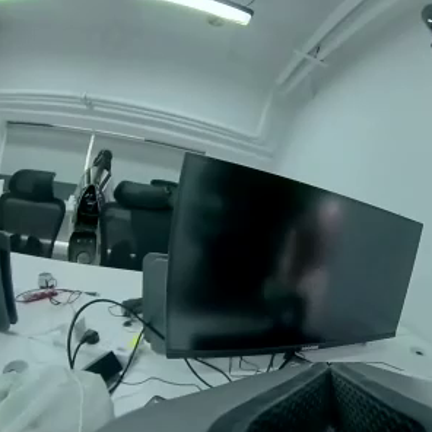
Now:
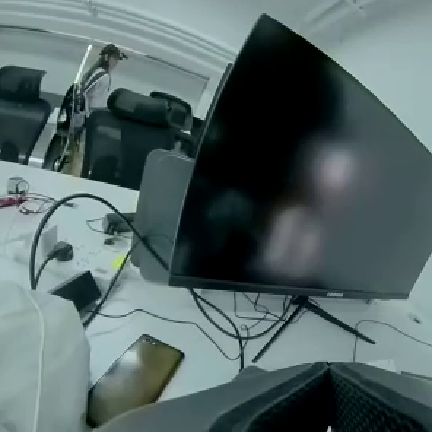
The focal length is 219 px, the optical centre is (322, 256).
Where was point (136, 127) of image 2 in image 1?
[142, 213]
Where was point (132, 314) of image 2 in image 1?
[147, 381]
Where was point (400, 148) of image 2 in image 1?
[336, 213]
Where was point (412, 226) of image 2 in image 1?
[374, 273]
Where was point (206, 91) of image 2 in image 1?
hidden
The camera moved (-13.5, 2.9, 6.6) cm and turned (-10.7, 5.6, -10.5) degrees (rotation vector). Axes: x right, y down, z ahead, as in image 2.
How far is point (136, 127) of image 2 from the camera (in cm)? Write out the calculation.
In image 1: (142, 213)
Lens distortion: too large to triangulate
Depth by eye ≈ 94.5 cm
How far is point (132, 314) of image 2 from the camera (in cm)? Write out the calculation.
In image 1: (147, 381)
Lens distortion: too large to triangulate
Depth by eye ≈ 29.5 cm
